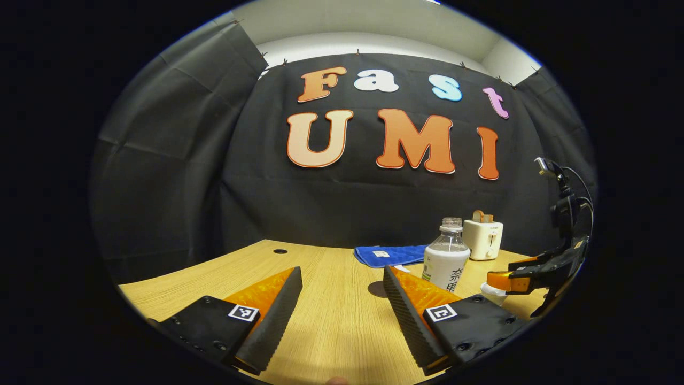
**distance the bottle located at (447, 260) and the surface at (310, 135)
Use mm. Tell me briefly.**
That's roughly 721 millimeters.

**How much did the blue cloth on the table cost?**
The photo can't show what the cloth cost.

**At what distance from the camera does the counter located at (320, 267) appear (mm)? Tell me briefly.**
Its depth is about 486 millimeters.

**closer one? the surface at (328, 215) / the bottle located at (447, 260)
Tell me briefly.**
The bottle located at (447, 260).

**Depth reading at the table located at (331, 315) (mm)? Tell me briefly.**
It's 239 millimeters away.

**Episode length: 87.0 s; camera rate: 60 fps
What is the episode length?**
87.0 s

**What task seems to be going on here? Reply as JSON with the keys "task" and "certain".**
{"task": "tabletop manipulation with a gripper, exact goal unclear", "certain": false}

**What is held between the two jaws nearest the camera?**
Nothing, they're open and empty.

